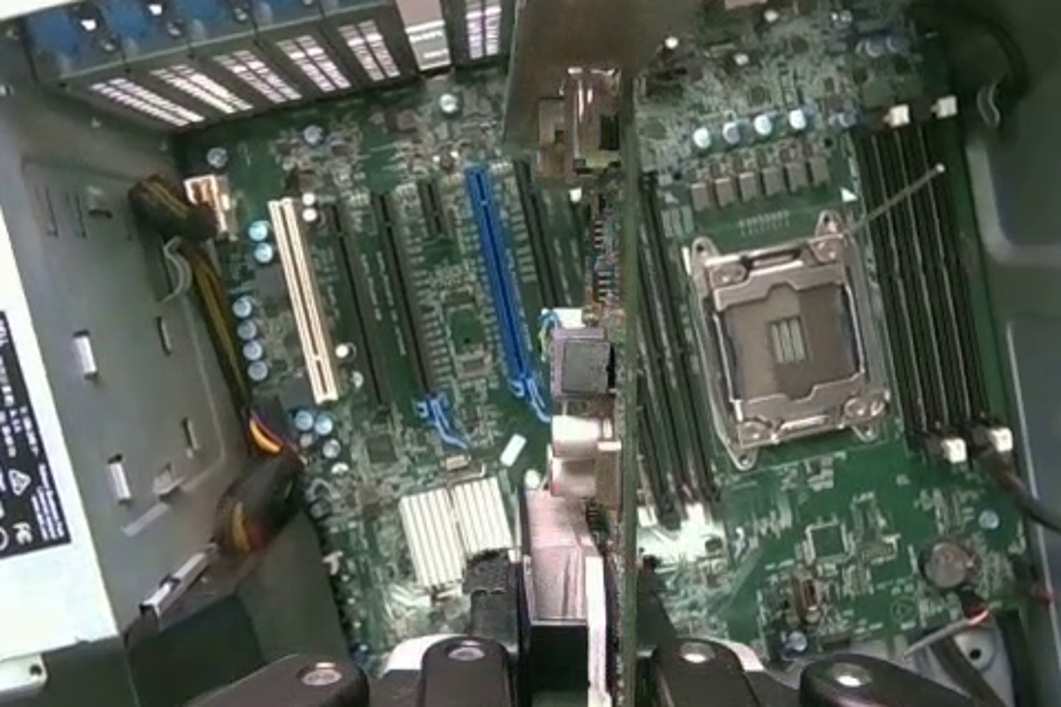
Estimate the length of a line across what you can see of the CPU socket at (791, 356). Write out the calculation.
Actual span ≈ 8.4 cm
Edges: (770, 248), (807, 437)
Apparent span = √((807 - 770)² + (437 - 248)²) = 193 px
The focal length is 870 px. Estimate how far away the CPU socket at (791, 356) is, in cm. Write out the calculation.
Depth = focal length × actual span / apparent span = 870 × 8.4 / 193 = 37.9 cm
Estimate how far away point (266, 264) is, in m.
0.365
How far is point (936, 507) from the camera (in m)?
0.386
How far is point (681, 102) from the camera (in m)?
0.369
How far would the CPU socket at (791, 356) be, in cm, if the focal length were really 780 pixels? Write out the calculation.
Depth = focal length × actual span / apparent span = 780 × 8.4 / 193 = 33.9 cm
